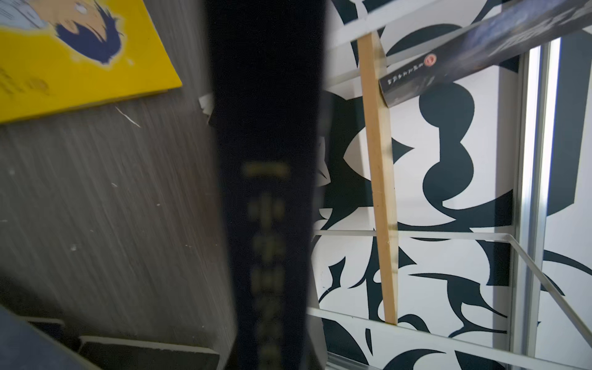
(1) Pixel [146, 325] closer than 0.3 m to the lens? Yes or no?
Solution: Yes
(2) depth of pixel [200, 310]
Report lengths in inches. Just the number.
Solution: 10.1
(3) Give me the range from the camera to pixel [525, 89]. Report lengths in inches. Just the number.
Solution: 12.2
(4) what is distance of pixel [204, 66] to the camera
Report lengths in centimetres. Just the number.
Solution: 27.9
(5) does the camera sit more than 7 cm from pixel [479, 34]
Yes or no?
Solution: Yes
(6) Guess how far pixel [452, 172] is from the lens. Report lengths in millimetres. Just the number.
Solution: 402
